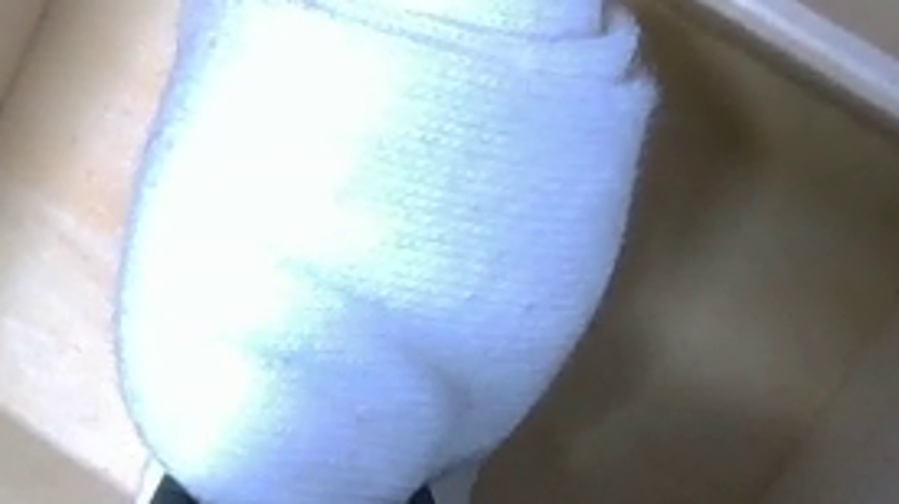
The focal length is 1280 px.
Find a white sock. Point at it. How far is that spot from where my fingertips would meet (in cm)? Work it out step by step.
Where the fingertips would meet: at (323, 475), depth: about 14.9 cm
White sock: at (403, 119), depth: about 9.8 cm
Ahead = object depth - fingertip depth = 9.8 - 14.9 = -5.1 cm
Right of the fingertips: about 0.8 cm
Down from the fingertips: about -3.3 cm
Total distance = sqrt(ahead^2 + right^2 + down^2) = sqrt((-5.1)^2 + 0.8^2 + (-3.3)^2) = 6.1 cm
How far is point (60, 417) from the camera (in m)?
0.169
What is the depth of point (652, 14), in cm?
14.1
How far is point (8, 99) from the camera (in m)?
0.161
